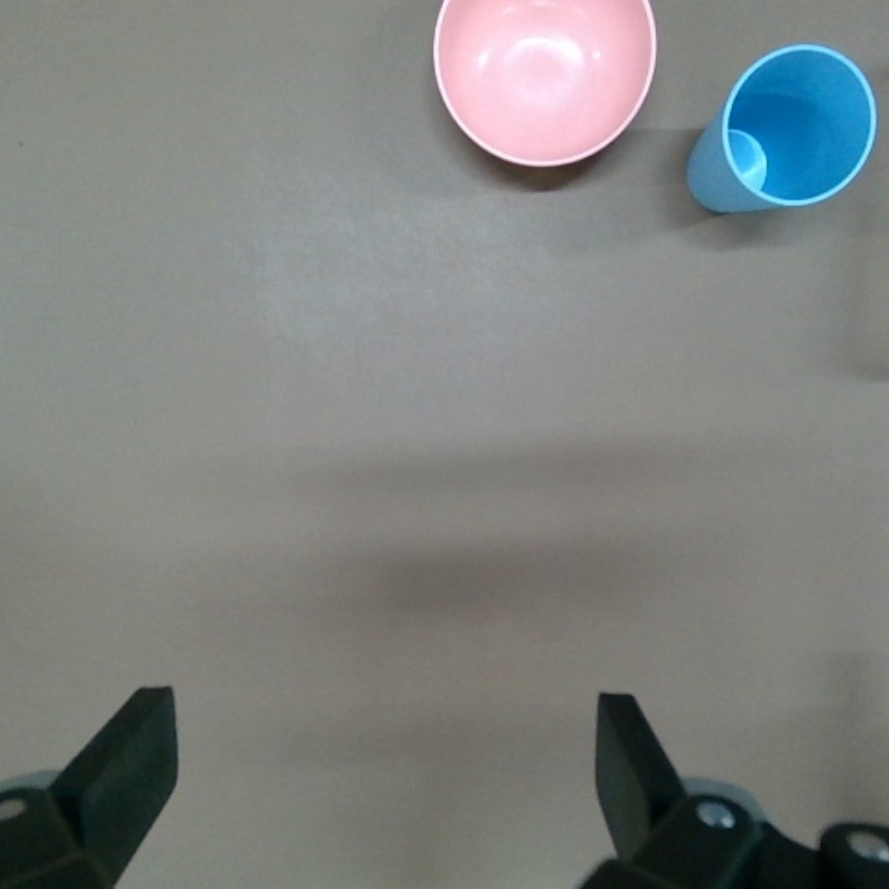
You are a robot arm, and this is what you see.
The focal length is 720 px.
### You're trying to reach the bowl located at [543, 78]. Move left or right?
For the bowl located at [543, 78], it's right.

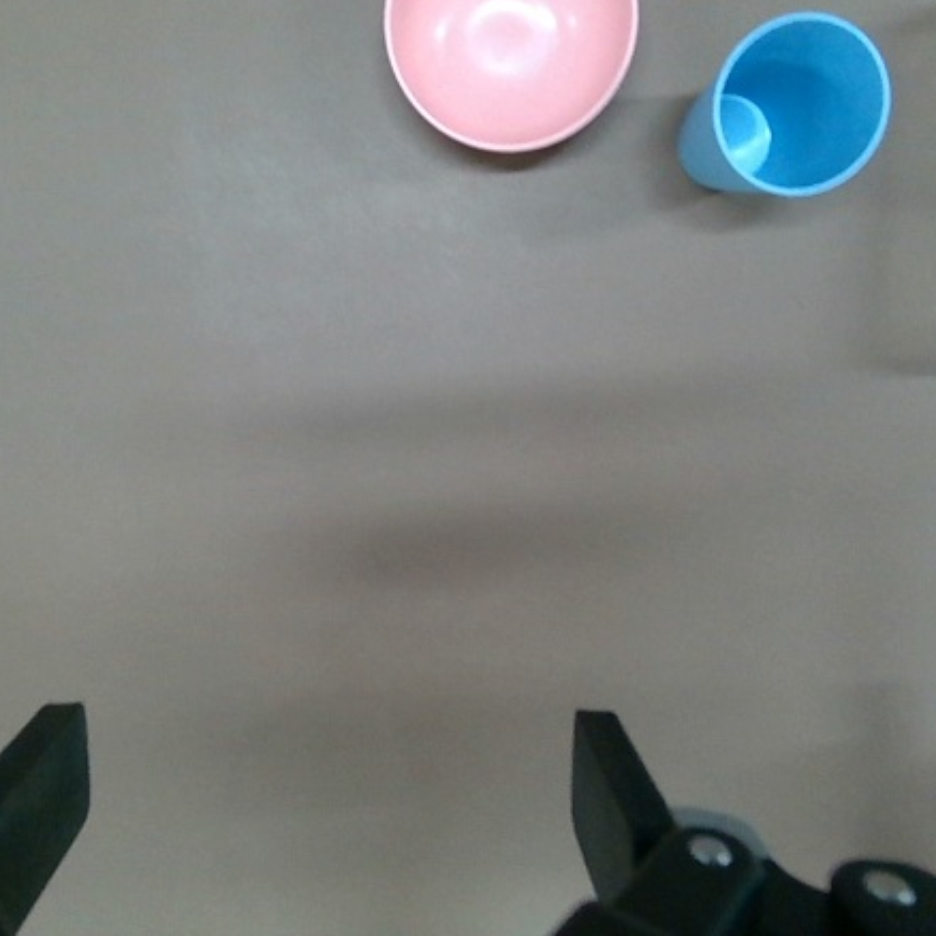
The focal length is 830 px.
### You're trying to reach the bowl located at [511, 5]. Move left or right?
For the bowl located at [511, 5], it's right.

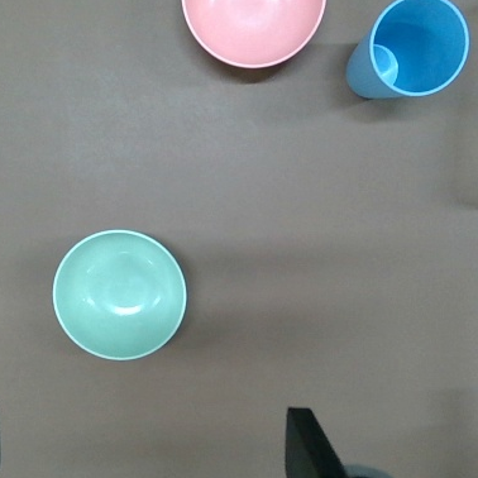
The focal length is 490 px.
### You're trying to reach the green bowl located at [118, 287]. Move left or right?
For the green bowl located at [118, 287], it's left.

